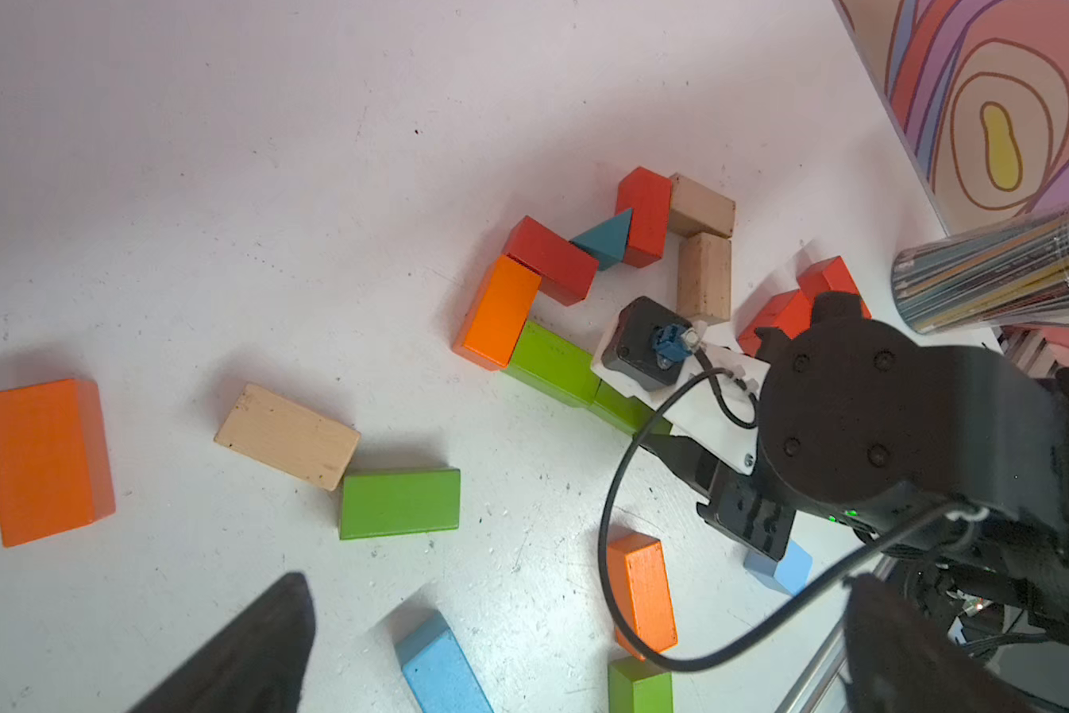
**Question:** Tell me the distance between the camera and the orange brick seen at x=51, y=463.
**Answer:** 223 mm

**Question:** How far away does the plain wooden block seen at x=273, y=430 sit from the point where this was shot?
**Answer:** 258 mm

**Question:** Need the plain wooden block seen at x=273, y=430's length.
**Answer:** 59 mm

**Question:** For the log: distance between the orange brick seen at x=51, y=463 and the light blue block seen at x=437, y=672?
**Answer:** 194 mm

